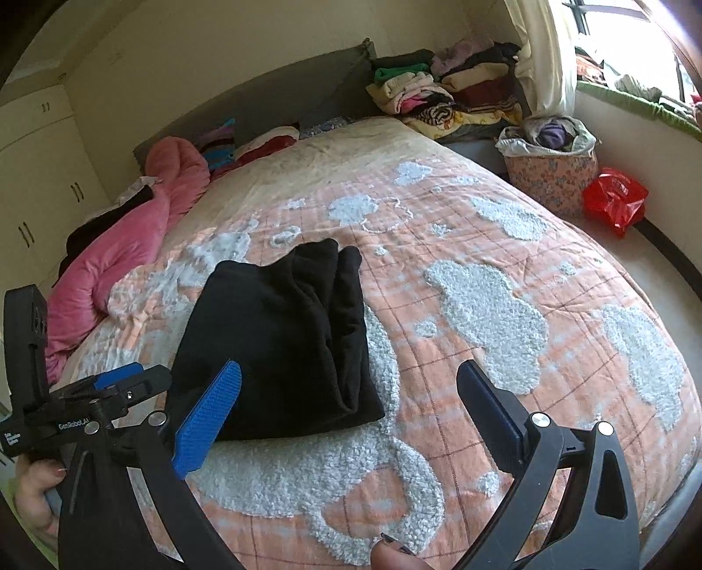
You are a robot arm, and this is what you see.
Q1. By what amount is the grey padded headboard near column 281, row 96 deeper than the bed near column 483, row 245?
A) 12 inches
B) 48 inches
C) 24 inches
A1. B

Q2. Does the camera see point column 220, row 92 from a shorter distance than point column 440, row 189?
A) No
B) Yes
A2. A

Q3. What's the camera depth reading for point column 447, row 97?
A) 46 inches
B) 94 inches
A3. A

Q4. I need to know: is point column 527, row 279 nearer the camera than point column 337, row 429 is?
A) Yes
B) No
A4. B

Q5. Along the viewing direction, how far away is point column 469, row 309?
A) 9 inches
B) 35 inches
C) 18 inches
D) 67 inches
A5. A

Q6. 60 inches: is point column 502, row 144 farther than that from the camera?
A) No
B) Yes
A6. A

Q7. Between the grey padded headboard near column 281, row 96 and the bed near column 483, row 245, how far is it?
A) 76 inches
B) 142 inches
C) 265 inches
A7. A

